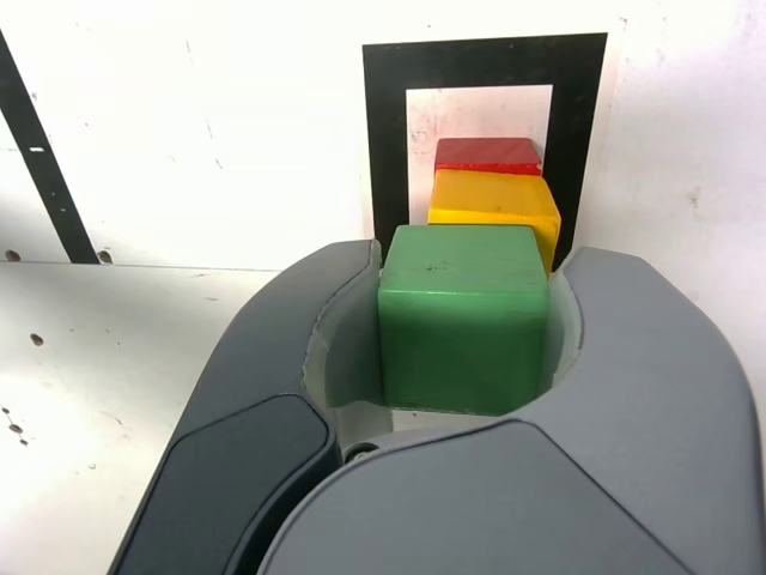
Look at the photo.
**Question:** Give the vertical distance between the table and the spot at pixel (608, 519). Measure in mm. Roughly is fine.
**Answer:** Approx. 183 mm

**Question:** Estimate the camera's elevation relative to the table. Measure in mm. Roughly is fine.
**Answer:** Approx. 217 mm

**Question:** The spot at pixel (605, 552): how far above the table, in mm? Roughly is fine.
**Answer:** Approx. 187 mm

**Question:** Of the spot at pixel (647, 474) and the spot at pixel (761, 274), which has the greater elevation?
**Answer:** The spot at pixel (647, 474)

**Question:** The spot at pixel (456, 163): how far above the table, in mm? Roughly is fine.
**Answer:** Approx. 38 mm

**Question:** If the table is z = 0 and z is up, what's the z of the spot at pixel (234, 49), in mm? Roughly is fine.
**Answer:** Approx. 0 mm

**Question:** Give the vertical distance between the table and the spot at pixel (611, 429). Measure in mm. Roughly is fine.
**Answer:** Approx. 171 mm

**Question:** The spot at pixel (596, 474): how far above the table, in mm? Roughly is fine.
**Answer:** Approx. 178 mm

